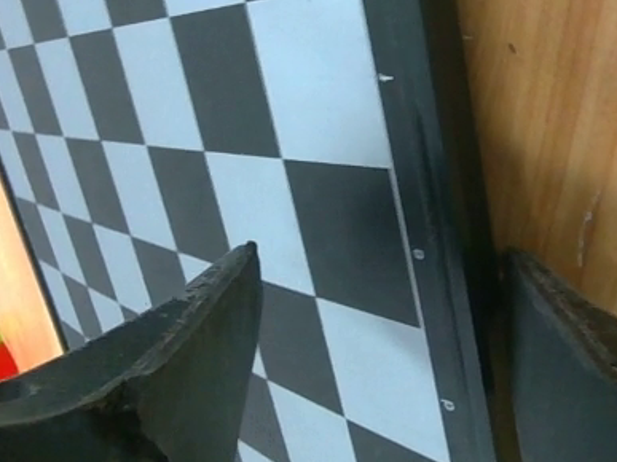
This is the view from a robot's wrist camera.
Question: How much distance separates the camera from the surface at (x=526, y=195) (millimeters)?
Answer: roughly 139 mm

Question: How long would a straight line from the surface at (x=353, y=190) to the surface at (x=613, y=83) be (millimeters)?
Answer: roughly 60 mm

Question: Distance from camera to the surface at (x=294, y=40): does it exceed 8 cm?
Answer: yes

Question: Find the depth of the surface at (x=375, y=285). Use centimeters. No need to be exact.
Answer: roughly 16 cm

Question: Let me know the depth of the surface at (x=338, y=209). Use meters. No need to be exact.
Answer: roughly 0.16 m

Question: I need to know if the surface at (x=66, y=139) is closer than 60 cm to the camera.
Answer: yes

